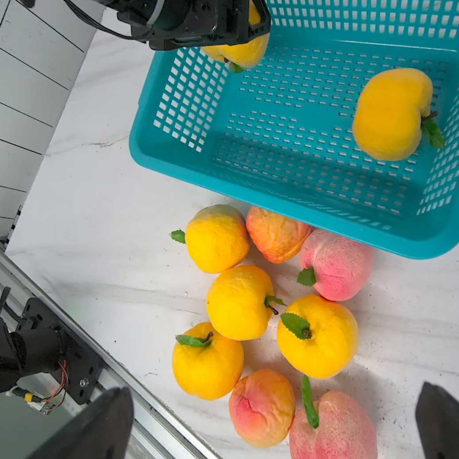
What lateral offset do the fingertips have to make up to be aligned with the pink peach near (261, 396)?
1.3 centimeters to the left
The pink peach near (261, 396): still ahead of the fingertips after they advance 6 centimeters in the direction they face? Write 1 for yes and 0 for no.
1
